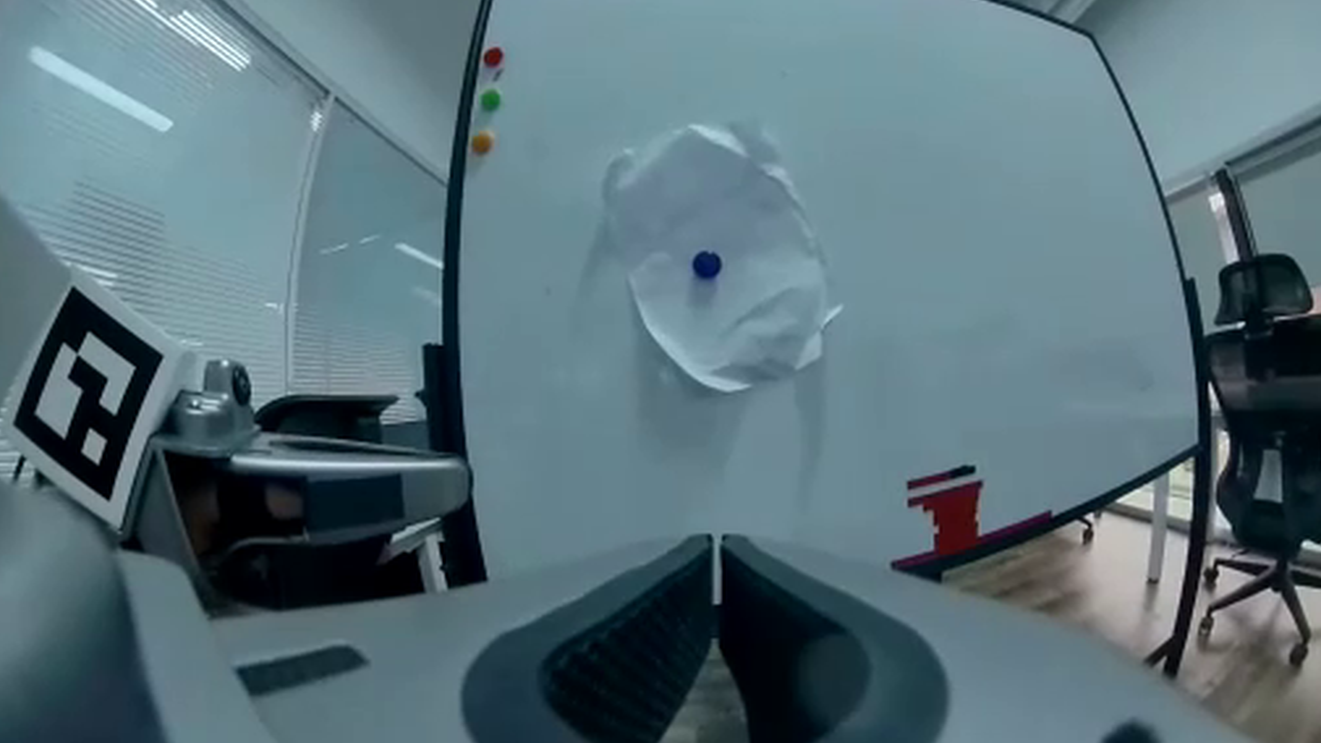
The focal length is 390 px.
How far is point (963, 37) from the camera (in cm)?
48.1
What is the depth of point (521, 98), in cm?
42.8
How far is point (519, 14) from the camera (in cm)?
44.2
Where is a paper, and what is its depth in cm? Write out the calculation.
Location: (704, 189)
Edges: (631, 291), (809, 224)
Size in pixels = sqrt((809 - 631)^2 + (291 - 224)^2) = 190 px
Real size: about 21.0 cm
Depth = focal length * real size / size in pixels = 390 * 21.0 / 190 = 43.1 cm
